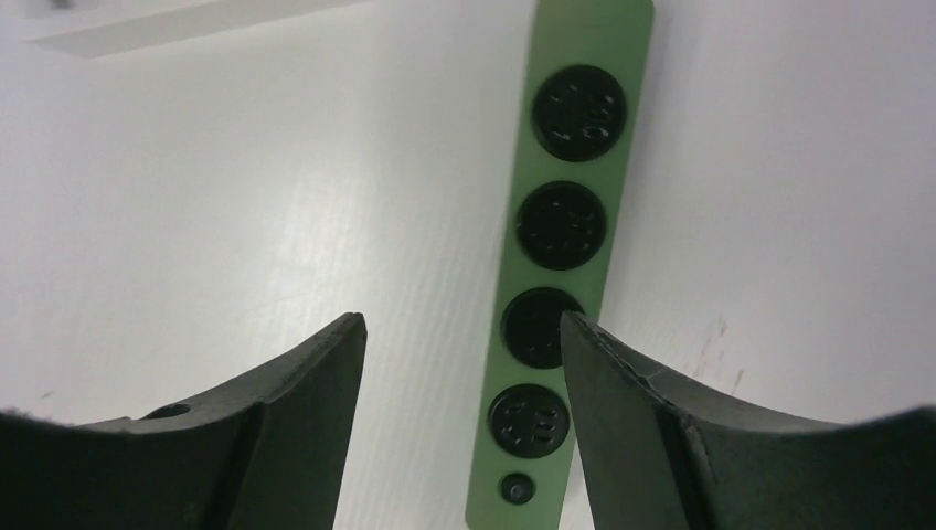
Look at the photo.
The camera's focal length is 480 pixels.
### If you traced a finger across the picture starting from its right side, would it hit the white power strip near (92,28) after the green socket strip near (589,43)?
yes

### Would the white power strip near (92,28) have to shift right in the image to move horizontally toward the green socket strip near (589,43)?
yes

